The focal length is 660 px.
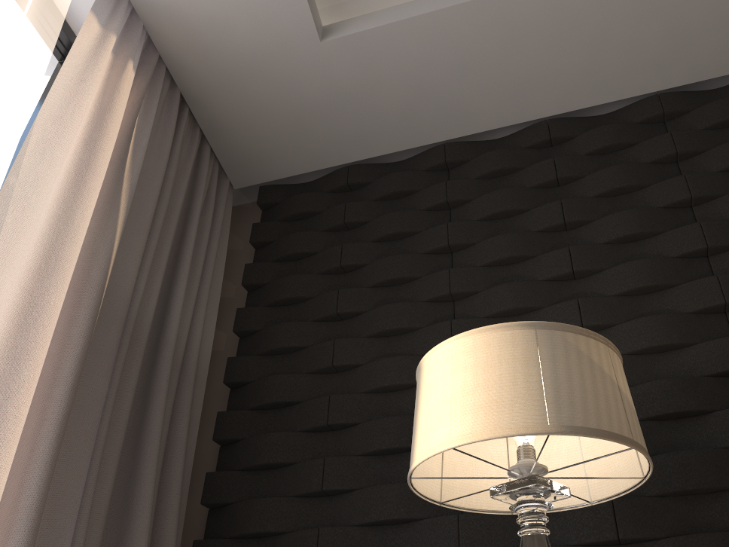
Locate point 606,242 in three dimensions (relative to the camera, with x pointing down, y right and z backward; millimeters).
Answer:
(-99, 770, -2044)

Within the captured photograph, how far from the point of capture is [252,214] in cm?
285

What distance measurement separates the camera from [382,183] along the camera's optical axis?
2.55m

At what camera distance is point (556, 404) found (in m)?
1.10

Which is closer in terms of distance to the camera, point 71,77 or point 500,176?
point 71,77

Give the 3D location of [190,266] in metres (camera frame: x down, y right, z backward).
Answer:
(-0.03, -0.61, -2.42)

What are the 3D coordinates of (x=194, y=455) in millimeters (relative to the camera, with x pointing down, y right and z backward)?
(603, -559, -2272)

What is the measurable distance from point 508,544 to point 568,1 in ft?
5.30

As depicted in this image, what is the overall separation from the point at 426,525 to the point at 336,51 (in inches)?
59.9

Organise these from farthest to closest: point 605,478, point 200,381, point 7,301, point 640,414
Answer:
point 200,381
point 640,414
point 7,301
point 605,478

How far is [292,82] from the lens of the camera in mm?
2365

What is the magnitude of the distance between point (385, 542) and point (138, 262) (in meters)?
1.05

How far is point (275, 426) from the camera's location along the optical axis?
2155 mm

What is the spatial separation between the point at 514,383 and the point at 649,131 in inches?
59.1

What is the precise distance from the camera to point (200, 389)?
7.57ft

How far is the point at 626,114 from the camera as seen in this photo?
231 centimetres

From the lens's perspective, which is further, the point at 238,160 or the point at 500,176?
the point at 238,160

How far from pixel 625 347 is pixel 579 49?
1028 millimetres

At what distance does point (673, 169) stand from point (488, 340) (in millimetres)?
1313

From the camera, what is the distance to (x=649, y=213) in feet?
6.65

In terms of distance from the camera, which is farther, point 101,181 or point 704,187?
point 704,187

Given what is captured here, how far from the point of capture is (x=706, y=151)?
6.87 feet

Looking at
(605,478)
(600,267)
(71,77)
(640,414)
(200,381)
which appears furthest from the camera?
(200,381)
